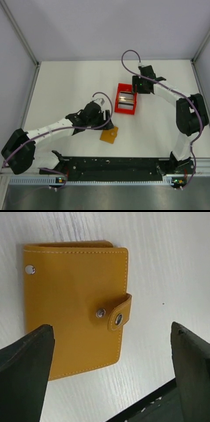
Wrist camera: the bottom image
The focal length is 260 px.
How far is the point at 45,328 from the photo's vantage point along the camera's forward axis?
138 millimetres

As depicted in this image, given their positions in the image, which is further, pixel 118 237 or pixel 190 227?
pixel 190 227

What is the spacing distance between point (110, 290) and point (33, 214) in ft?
0.26

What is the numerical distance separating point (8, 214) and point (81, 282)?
0.07 meters

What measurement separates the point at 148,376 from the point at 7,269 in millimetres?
180

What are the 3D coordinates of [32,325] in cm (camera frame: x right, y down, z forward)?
(-5.2, 0.6, 19.2)

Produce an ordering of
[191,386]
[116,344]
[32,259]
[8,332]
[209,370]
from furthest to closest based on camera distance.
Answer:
[116,344] → [8,332] → [32,259] → [191,386] → [209,370]

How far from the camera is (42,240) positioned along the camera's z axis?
18.2cm

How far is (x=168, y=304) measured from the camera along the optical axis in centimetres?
26.0

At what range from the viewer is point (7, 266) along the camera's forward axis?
178 millimetres

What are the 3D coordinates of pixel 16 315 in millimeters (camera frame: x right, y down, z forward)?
(-65, -1, 192)

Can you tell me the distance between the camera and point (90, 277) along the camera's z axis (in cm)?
19.5

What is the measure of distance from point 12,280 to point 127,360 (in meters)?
0.14

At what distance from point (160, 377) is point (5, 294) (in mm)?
187

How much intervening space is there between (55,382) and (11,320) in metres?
0.07

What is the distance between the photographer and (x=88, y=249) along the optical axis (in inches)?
7.32

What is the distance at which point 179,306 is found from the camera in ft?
0.88

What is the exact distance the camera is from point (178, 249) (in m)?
0.24

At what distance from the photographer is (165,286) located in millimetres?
250

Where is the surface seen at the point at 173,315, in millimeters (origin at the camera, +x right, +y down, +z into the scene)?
(70, -2, 269)

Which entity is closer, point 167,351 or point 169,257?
point 169,257

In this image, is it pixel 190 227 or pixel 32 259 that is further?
pixel 190 227

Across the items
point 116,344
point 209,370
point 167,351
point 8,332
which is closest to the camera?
point 209,370
